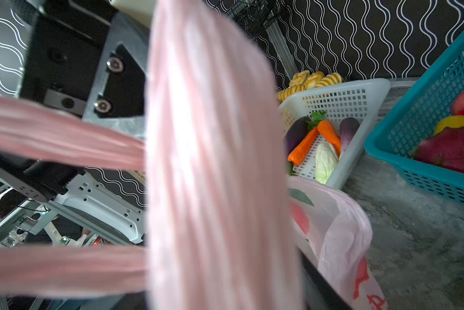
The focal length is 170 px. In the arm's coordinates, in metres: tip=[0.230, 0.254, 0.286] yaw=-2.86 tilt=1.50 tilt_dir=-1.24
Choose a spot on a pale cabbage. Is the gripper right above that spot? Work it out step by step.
Pale cabbage: at (324, 162)
Where the gripper would land: below the picture
Gap right in the picture ≈ 0.104 m
Gap up in the picture ≈ 0.243 m
Picture right, in the arm's axes = (cos(yaw), sin(yaw)) = (cos(-2.86), sin(-2.86)) = (-0.961, -0.278)
Picture up, in the arm's axes = (-sin(yaw), cos(yaw)) = (0.278, -0.961)
Move = gap right * picture right + gap up * picture up = 0.104 * (-0.961, -0.278) + 0.243 * (0.278, -0.961) = (-0.032, -0.262) m
Target = tip + move = (0.230, 0.254) + (-0.032, -0.262) = (0.198, -0.008) m
Distance to move = sqrt((-0.032)^2 + (-0.262)^2) = 0.264 m
Lined up (within 0.02 m)? 0.264 >= 0.02, so no
